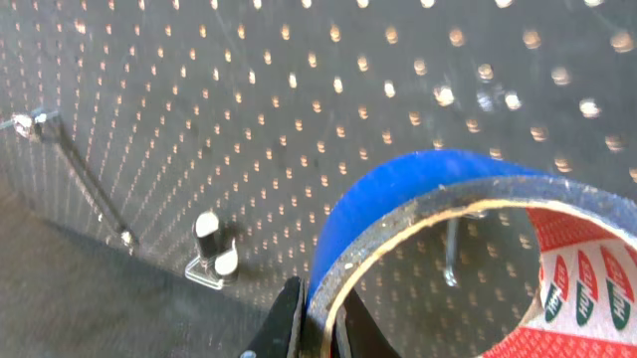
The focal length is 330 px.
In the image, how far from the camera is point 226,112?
218mm

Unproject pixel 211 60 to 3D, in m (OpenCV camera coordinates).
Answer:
(-0.065, -0.075, 0.200)

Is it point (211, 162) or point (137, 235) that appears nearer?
point (211, 162)

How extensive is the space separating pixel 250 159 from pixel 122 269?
34.5 centimetres

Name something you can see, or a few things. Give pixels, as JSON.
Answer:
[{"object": "metal hook", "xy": [450, 253]}]

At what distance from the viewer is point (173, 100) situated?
9.21 inches

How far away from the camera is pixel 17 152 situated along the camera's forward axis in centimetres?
41.2

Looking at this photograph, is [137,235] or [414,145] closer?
[414,145]

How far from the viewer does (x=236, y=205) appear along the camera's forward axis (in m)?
0.276

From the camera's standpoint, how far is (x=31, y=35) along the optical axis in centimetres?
26.6

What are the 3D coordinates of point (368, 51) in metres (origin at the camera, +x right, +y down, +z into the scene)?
(0.025, -0.064, 0.158)

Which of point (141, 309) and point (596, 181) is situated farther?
point (141, 309)

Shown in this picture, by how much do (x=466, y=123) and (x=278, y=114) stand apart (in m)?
0.107

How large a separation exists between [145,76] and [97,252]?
0.374 metres

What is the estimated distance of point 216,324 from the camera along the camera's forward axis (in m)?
0.381

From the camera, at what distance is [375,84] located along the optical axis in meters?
0.165

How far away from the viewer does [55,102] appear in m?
0.305

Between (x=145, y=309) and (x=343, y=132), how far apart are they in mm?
367
